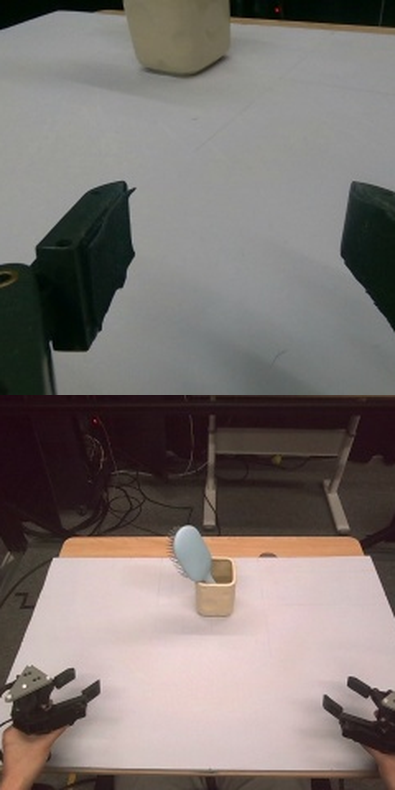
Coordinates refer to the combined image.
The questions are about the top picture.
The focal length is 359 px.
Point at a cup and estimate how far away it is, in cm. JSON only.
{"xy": [180, 32], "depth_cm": 31.1}
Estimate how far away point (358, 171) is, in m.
0.207
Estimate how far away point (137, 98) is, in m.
0.316
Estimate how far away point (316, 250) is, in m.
0.165
